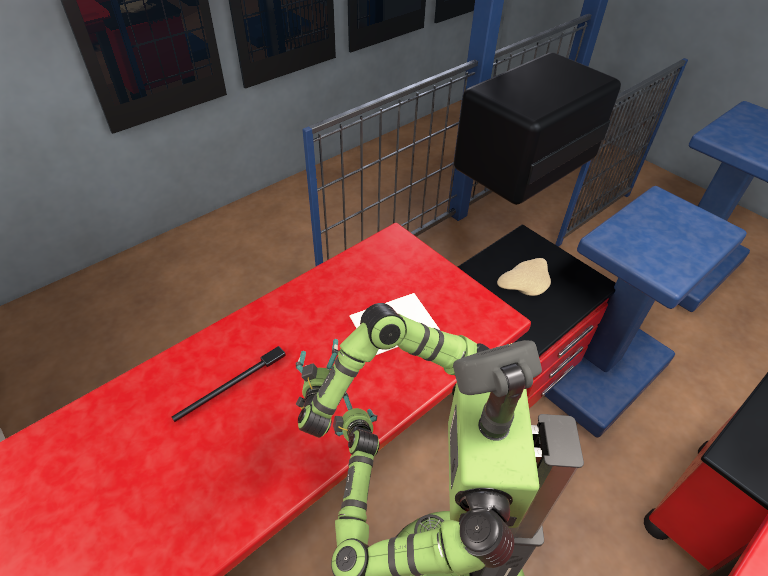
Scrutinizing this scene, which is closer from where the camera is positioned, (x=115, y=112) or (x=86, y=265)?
(x=115, y=112)

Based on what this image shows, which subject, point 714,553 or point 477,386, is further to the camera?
point 714,553

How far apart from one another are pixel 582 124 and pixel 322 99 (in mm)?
2023

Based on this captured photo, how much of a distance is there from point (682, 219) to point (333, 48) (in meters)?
2.509

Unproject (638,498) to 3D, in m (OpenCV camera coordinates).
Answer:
(1.164, 0.963, 2.487)

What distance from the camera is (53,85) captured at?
2.732 m

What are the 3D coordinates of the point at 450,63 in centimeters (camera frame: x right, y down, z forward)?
(56.9, -192.1, 465.2)

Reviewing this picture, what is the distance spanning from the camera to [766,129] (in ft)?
9.409

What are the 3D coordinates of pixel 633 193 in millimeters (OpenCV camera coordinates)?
(1880, -712, 4097)

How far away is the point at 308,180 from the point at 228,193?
1385 millimetres

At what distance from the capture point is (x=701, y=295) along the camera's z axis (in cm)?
321.5

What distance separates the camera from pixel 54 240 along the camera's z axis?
3189 mm

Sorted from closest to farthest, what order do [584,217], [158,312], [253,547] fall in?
[253,547], [158,312], [584,217]

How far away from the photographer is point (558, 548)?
2329 millimetres

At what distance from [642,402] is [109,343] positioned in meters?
2.896

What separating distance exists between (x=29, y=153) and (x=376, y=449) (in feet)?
8.514

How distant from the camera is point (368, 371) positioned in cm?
190.0

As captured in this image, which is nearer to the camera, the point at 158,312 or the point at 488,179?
the point at 488,179

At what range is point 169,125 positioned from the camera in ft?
10.712

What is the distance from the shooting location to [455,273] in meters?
2.244

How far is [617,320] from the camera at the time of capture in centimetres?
257.3

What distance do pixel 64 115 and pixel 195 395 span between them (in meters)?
1.932

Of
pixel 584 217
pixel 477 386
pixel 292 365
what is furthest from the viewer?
pixel 584 217
